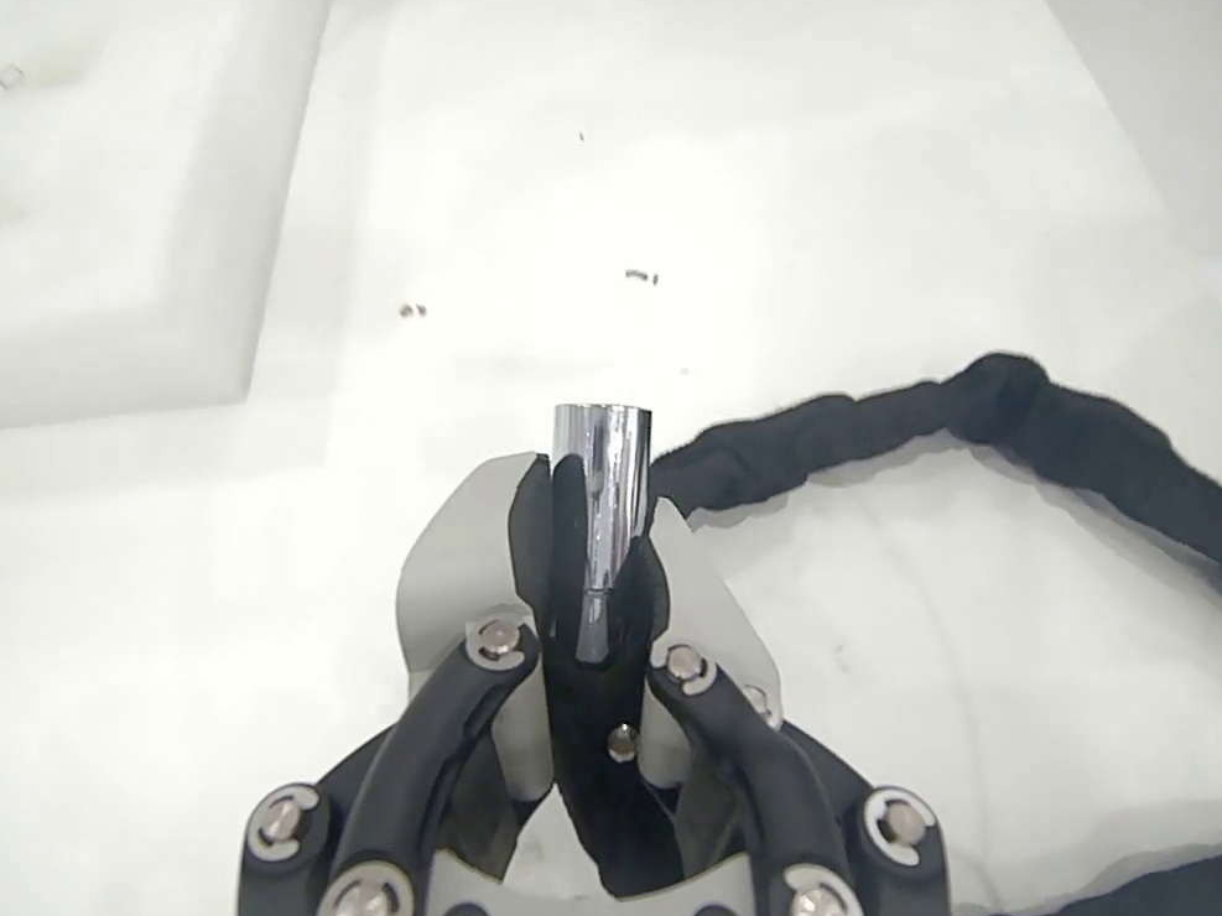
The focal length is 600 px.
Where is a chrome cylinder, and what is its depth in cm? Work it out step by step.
Pixel: (603, 473)
Opposite edges: (592, 662), (603, 404)
Apparent span = √((603 − 592)² + (662 − 404)²) = 258 px
True span ≈ 4.7 cm
Distance from the camera = focal length × true span ÷ apparent span = 600 × 4.7 ÷ 258 = 10.9 cm
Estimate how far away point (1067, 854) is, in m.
0.133
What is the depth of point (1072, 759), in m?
0.141
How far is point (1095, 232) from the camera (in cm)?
21.2
